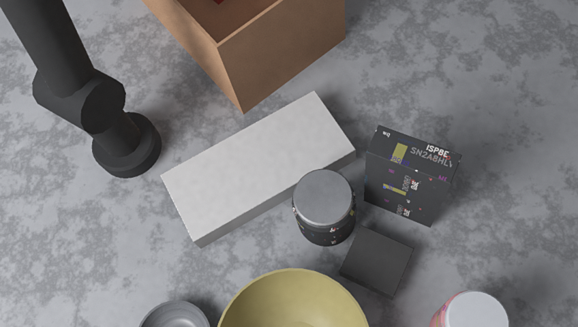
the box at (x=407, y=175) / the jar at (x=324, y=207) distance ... 0.106 meters
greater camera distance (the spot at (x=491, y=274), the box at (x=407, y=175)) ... The spot at (x=491, y=274)
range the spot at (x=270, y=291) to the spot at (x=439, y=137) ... 0.318 meters
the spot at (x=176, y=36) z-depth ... 0.839 meters
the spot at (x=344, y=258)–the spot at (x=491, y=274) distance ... 0.184 meters
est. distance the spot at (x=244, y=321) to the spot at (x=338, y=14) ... 0.440 meters
